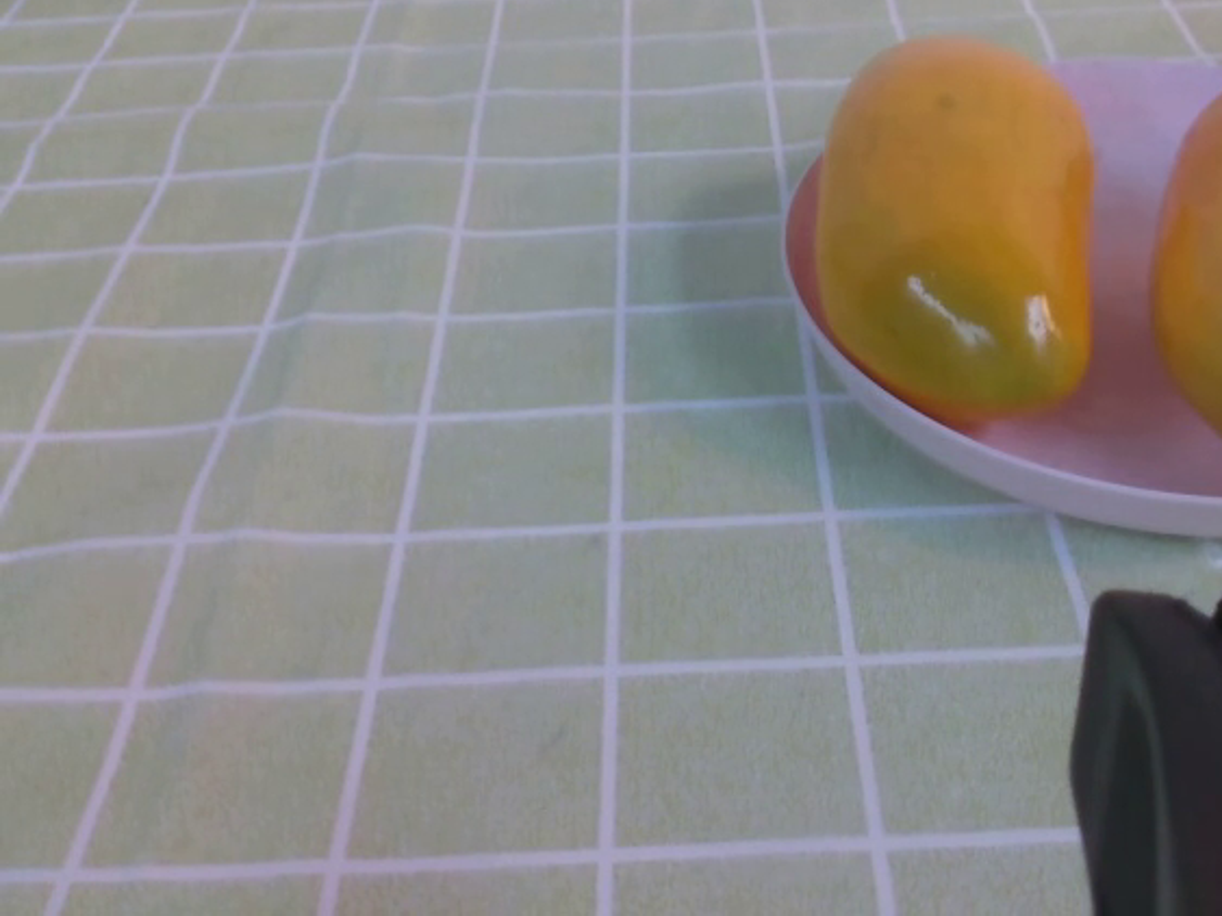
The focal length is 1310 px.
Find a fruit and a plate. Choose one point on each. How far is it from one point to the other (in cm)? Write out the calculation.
Fruit: at (958, 166), depth: about 29.1 cm
Plate: at (1125, 459), depth: about 29.4 cm
Difference in the image plane: about 7.5 cm
Depth difference = 29.4 - 29.1 = 0.3 cm
Total distance = sqrt(difference in the image plane^2 + depth difference^2) = sqrt(7.5^2 + 0.3^2) = 7.5 cm
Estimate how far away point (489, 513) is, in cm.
29.7
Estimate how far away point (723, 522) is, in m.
0.290
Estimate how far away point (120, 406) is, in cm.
33.1
